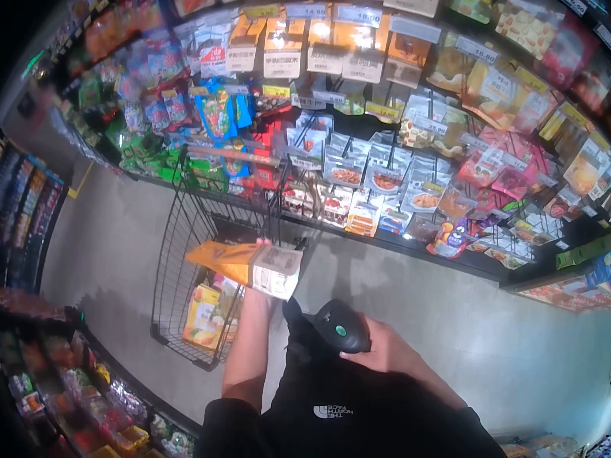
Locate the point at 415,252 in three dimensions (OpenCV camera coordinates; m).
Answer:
(0.668, 0.136, 1.324)

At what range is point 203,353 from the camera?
766 mm

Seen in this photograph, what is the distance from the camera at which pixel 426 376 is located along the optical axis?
0.300m

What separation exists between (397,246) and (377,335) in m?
1.107

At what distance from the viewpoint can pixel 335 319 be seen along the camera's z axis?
336 mm

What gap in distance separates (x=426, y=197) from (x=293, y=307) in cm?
93.6

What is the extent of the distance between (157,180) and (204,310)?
1.356m

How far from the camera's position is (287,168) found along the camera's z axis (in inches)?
27.04

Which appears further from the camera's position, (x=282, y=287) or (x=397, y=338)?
(x=282, y=287)

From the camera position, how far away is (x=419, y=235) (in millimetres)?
1217

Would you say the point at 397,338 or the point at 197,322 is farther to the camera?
the point at 197,322

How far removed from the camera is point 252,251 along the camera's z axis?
481mm

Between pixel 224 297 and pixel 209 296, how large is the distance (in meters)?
0.062

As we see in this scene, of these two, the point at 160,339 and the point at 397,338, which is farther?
the point at 160,339

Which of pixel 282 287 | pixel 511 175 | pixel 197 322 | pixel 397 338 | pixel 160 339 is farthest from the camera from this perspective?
pixel 197 322

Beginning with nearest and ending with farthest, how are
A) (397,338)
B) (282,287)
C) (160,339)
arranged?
(397,338) → (282,287) → (160,339)

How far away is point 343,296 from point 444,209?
29.24 inches

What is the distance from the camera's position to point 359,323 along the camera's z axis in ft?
1.067

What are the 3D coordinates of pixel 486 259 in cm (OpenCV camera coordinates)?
(114.4, 18.3, 116.7)

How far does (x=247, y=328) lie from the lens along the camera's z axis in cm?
43.5

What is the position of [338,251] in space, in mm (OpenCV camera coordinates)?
(200, 138, 1426)

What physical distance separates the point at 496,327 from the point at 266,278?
5.010 ft

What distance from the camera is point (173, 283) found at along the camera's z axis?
0.843 meters
